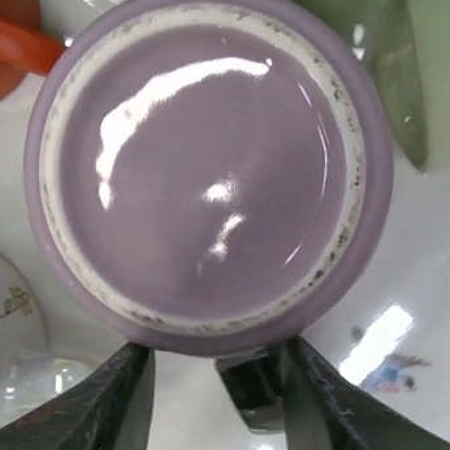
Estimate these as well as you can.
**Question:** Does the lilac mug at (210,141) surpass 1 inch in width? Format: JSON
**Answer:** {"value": true}

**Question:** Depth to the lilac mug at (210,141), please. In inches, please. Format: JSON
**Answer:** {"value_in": 4.7}

